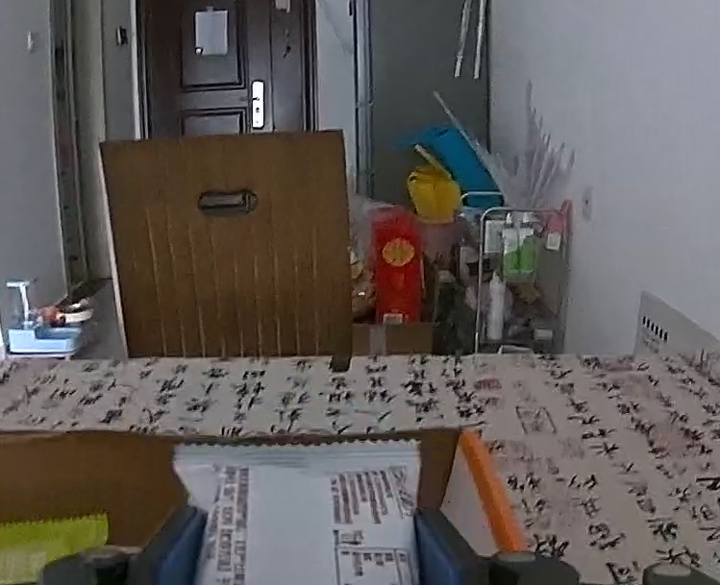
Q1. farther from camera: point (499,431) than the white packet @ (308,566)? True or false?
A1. true

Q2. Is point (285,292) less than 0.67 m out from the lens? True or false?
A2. false

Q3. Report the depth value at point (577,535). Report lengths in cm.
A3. 33.5 cm

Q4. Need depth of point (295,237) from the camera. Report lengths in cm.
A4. 112.7 cm

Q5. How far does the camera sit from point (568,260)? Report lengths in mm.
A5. 1957 mm

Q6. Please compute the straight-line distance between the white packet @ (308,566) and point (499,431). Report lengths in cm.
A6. 35.0 cm

